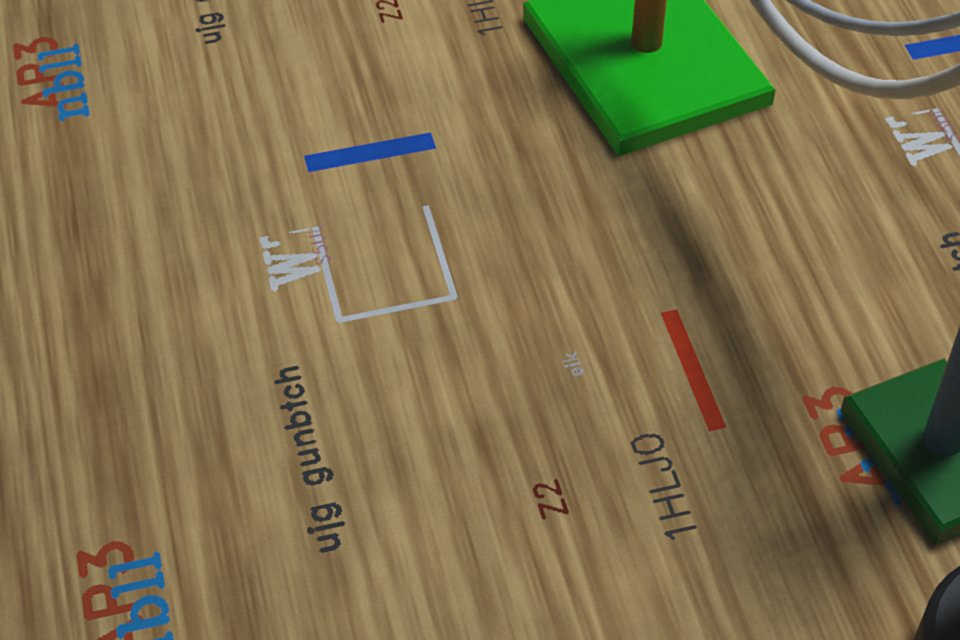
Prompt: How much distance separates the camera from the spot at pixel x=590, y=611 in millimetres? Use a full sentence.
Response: The distance from the camera to the spot at pixel x=590, y=611 is 723 millimetres.

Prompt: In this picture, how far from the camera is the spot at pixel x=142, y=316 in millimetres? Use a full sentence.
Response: The camera is separated from the spot at pixel x=142, y=316 by 823 millimetres.

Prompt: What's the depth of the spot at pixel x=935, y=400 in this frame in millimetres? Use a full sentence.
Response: The estimated depth of the spot at pixel x=935, y=400 from the camera is 737 millimetres.

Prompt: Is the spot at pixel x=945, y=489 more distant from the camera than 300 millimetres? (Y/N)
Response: Y

